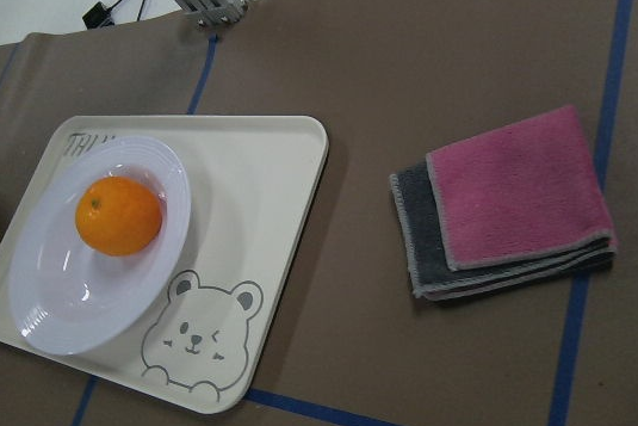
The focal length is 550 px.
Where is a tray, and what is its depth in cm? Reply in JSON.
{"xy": [190, 352], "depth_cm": 46.2}
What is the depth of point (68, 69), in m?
0.710
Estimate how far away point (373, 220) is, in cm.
43.5
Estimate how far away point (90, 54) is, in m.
0.700
